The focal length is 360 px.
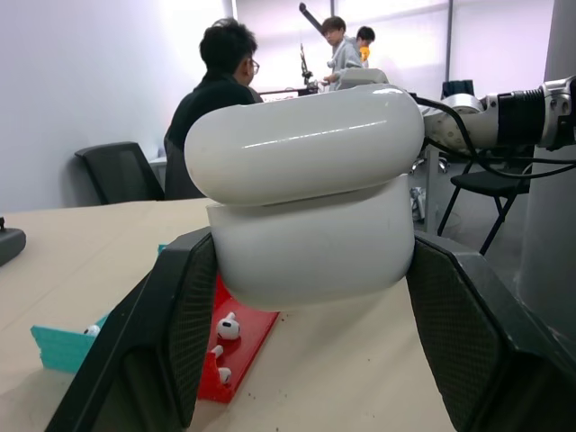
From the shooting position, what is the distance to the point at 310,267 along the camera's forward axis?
8.6 centimetres

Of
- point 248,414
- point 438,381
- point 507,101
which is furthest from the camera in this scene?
point 507,101

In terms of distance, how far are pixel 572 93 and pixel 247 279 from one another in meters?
0.399

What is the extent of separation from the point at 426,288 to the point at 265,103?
0.059 meters

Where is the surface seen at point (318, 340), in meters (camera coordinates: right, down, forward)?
(0.027, 0.104, 0.301)

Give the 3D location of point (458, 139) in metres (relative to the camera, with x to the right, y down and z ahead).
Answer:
(0.184, -0.084, 0.378)

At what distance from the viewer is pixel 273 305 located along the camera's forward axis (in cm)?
9.0

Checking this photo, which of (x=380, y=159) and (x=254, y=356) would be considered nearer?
(x=380, y=159)

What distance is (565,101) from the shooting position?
1.107ft

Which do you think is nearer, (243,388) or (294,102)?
(294,102)

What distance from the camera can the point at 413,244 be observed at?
90 mm

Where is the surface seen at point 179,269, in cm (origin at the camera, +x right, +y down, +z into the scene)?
(-2.2, 1.1, 7.4)

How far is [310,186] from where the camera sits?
81mm

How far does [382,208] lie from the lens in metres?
0.085

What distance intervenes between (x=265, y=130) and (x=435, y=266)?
0.161ft

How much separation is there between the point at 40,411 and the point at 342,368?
21.3 centimetres

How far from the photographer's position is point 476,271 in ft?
0.229

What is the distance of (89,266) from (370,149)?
1.637ft

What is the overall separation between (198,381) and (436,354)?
0.052m

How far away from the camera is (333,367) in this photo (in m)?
0.271

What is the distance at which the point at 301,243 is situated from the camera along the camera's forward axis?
0.279ft

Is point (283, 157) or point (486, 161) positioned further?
point (486, 161)

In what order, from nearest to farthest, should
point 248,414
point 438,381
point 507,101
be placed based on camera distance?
point 438,381
point 248,414
point 507,101
